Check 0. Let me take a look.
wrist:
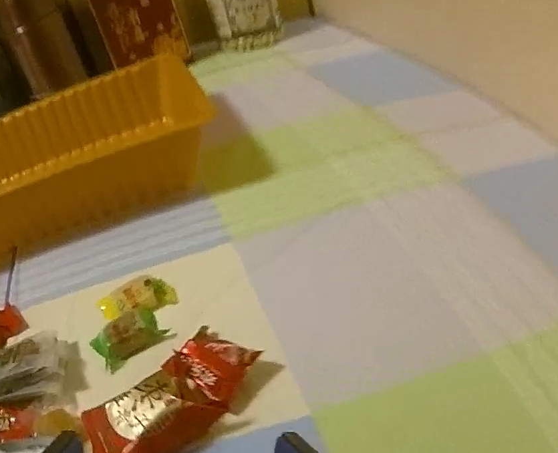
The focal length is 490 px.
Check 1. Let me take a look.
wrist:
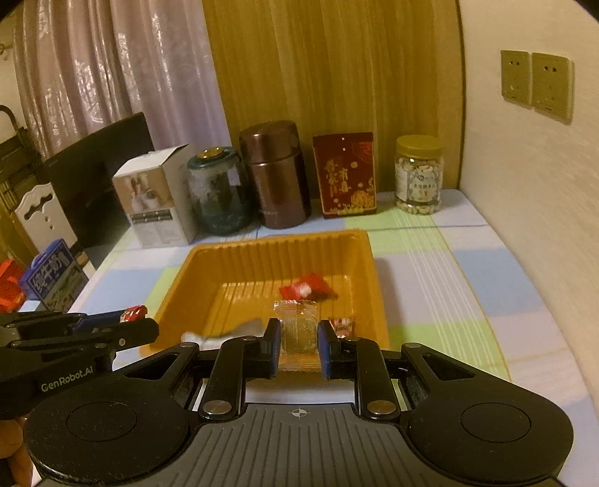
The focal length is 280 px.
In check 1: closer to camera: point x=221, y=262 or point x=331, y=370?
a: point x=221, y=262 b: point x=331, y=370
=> b: point x=331, y=370
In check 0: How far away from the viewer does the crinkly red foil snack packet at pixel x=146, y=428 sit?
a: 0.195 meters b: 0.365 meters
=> a: 0.195 meters
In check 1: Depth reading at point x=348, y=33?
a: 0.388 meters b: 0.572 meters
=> a: 0.388 meters
